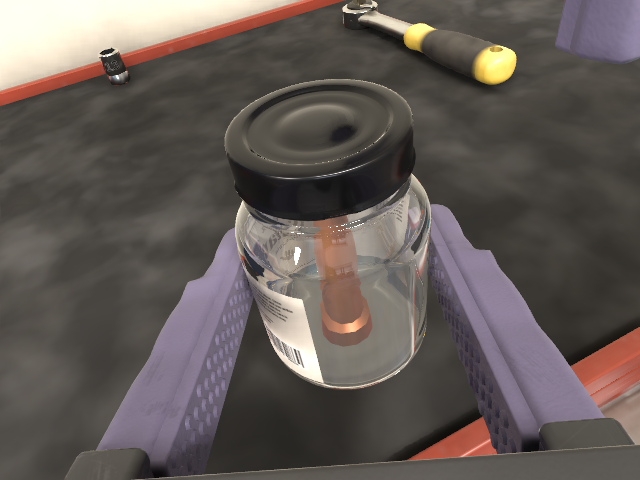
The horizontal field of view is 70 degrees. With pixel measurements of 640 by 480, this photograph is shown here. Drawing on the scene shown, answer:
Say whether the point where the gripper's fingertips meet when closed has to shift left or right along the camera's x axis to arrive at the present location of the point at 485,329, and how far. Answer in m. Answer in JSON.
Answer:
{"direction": "right", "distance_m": 0.029}

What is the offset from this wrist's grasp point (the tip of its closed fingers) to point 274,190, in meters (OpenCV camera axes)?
(-0.017, -0.010, -0.063)

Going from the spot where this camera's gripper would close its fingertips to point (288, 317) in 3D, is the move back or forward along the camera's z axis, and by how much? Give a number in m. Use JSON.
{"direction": "back", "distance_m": 0.037}

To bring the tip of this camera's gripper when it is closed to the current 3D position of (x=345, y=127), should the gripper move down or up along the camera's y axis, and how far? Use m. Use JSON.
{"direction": "up", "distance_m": 0.027}

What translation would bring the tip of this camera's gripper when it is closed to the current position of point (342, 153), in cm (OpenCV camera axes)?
(-0.1, -1.9, -6.2)

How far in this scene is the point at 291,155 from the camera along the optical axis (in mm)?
109

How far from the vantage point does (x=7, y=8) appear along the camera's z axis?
39.2 cm

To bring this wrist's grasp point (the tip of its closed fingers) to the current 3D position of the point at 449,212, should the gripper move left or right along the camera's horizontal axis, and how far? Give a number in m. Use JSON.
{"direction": "right", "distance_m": 0.037}

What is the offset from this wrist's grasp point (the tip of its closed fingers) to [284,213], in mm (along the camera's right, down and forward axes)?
(-15, -5, -59)

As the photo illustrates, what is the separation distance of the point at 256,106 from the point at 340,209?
43mm

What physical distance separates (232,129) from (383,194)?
4.4cm

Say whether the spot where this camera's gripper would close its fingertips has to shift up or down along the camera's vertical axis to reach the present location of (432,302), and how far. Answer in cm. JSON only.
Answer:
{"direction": "down", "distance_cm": 2.9}

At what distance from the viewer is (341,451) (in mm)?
163

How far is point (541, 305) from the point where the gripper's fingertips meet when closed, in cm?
9.7

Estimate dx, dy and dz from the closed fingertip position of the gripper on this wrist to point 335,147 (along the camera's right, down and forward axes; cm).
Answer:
(-0.3, -2.1, -5.9)

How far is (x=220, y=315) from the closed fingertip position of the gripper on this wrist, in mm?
65

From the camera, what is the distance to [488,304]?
10.3 cm

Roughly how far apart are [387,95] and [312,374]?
0.298ft

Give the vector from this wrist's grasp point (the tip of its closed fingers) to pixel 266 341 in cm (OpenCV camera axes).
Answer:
(-3.0, 4.6, 3.2)

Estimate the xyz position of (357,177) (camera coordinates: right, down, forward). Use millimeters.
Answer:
(8, -14, 102)
